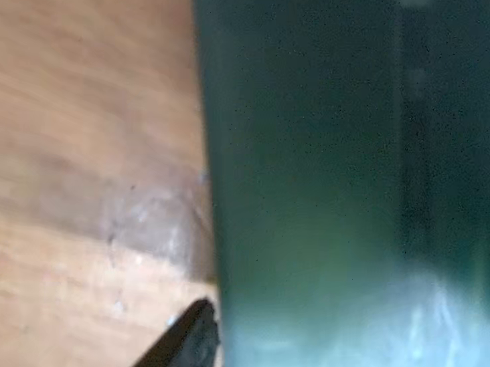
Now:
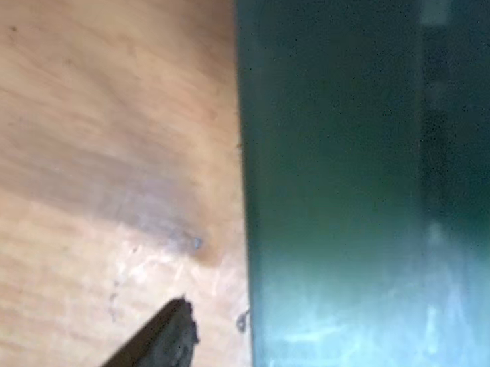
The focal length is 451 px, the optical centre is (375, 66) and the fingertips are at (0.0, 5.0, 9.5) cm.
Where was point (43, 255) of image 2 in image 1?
[31, 192]
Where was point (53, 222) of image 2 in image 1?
[42, 156]
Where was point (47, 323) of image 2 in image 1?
[39, 268]
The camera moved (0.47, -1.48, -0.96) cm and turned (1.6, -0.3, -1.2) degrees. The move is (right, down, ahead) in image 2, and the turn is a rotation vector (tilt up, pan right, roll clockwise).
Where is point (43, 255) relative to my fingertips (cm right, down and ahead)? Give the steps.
In image 1: (31, 192)
Lens distortion: small
Corrected for the turn = (31, 192) rotated by (-1.6, 0.3, 1.2) degrees = (29, 198)
Parallax in y = 198 − 255 = -57 px
Pixels from centre = 198 − 66 = 132 px
Depth = (focal length × move down − pixels from centre × move ahead) / parallax = (451 × (-1.48) − 132 × (-0.96)) / (-57) = (-667.48 − (-126.72)) / (-57) = -540.76 / (-57) = 9.5 cm
Right of the camera ≈ -7.0 cm
Down from the camera ≈ 3.7 cm
From the fingertips = (right, down, depth) − fingertips = (-7.0, 3.7, 9.5) − (0.0, 5.0, 9.5) = (-7.0, -1.3, 0.0) cm
Between the fingers? no
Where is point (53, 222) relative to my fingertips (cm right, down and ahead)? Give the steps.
In image 1: (42, 156)
Lens distortion: small
Corrected for the turn = (42, 156) rotated by (-1.6, 0.3, 1.2) degrees = (42, 162)
Parallax in y = 162 − 222 = -60 px
Pixels from centre = 162 − 66 = 96 px
Depth = (focal length × move down − pixels from centre × move ahead) / parallax = (451 × (-1.48) − 96 × (-0.96)) / (-60) = (-667.48 − (-92.16)) / (-60) = -575.32 / (-60) = 9.6 cm
Right of the camera ≈ -6.9 cm
Down from the camera ≈ 3.1 cm
From the fingertips = (right, down, depth) − fingertips = (-6.9, 3.1, 9.6) − (0.0, 5.0, 9.5) = (-6.9, -1.9, 0.1) cm
Between the fingers? no
